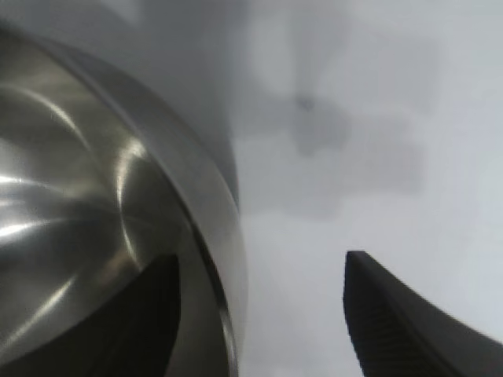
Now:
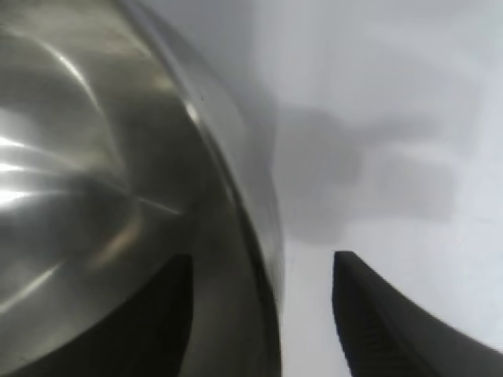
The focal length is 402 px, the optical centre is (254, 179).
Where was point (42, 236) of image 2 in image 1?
out of view
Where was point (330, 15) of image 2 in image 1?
out of view
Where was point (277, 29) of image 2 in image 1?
out of view
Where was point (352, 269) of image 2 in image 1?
on the gripper
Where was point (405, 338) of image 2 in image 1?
on the gripper
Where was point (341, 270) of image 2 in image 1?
on the gripper
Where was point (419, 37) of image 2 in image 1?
out of view
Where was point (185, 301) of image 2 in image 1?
on the gripper
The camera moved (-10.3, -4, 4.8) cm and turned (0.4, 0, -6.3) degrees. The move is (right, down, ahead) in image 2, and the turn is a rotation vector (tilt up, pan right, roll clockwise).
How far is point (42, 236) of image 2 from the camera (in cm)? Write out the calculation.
Match in image 1: out of view, so can't triangulate
Depth by eye ≈ 15.5 cm
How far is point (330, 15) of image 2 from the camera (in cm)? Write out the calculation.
Match in image 1: out of view, so can't triangulate
Depth by eye ≈ 14.5 cm
